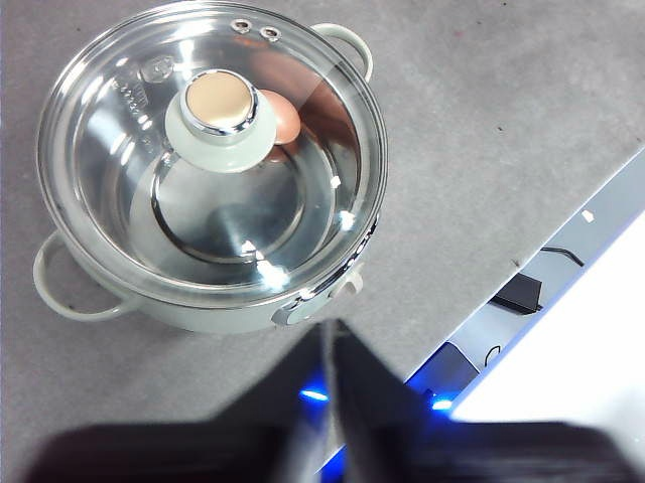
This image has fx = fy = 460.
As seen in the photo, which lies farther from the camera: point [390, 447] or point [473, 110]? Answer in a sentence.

That would be point [473, 110].

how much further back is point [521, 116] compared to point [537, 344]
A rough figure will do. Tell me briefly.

About 3 in.

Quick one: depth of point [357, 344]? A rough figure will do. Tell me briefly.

About 4 in.

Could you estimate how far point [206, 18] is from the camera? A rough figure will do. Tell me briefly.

Looks like 14 in.

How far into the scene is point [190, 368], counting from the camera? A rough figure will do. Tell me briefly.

16 in from the camera.

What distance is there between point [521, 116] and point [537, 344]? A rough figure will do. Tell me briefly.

Roughly 11 in in a straight line.

